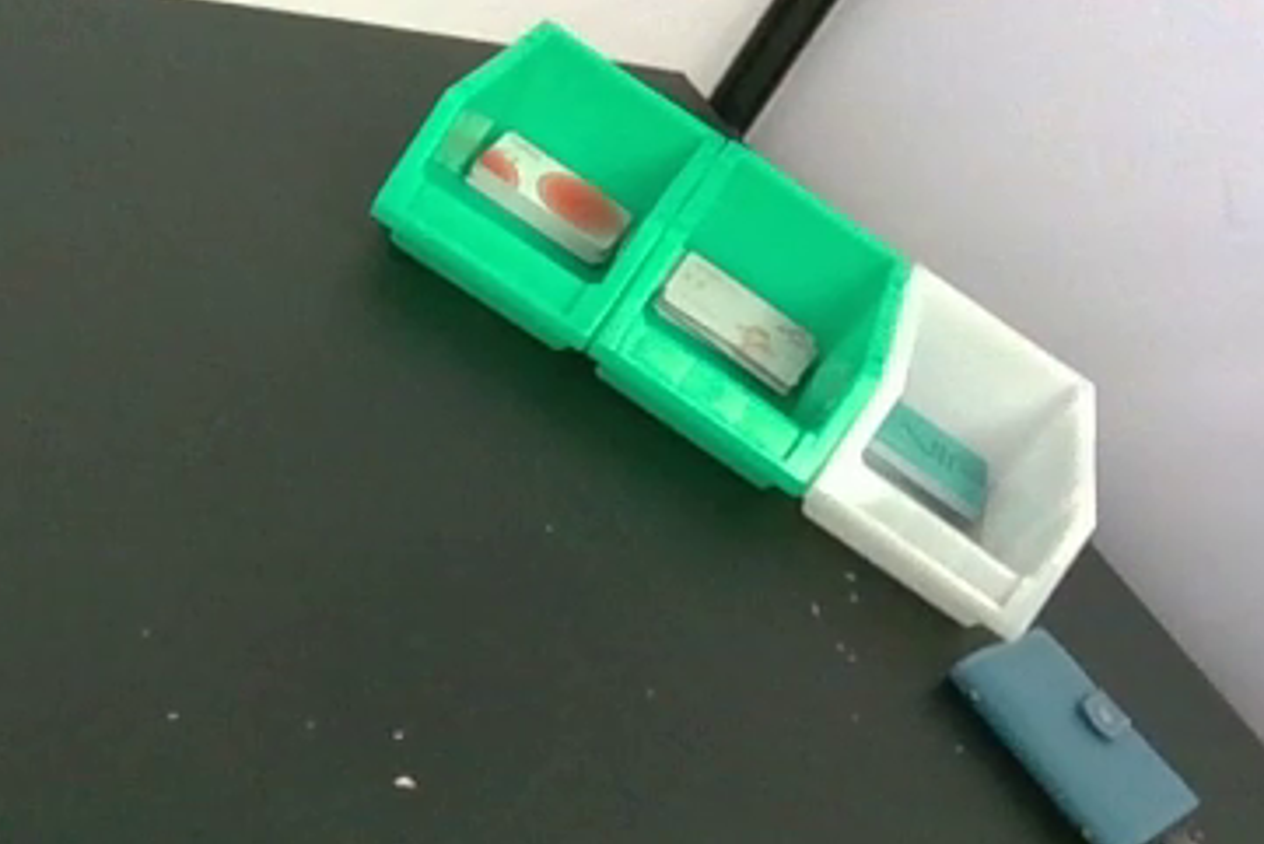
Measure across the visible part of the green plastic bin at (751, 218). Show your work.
True span: about 12.7 cm
Edge pixels: (650, 246), (875, 401)
Span in the image = sqrt((875 - 650)^2 + (401 - 246)^2) = 273 px
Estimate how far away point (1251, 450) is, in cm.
78.6
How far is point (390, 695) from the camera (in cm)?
47.8
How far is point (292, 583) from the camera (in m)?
0.493
